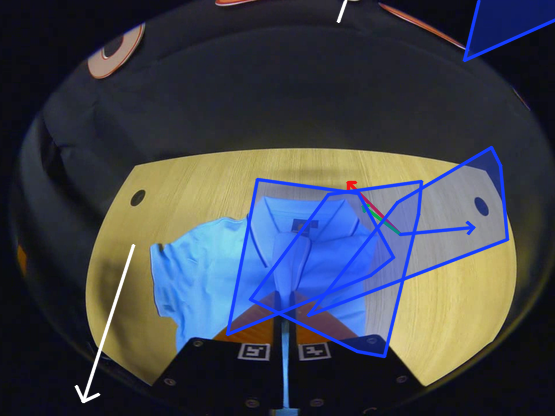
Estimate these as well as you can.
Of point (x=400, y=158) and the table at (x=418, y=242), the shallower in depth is the table at (x=418, y=242).
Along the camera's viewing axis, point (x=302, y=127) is 12.6 in out.
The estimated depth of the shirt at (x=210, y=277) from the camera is 9.6 in.
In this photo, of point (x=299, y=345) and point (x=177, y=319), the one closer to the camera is point (x=299, y=345).
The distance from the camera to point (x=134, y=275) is 10.1 in.
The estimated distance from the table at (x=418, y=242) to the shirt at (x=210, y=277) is 13.0 in.
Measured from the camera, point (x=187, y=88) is 9.0 in away.
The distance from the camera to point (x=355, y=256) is 8.8 in.
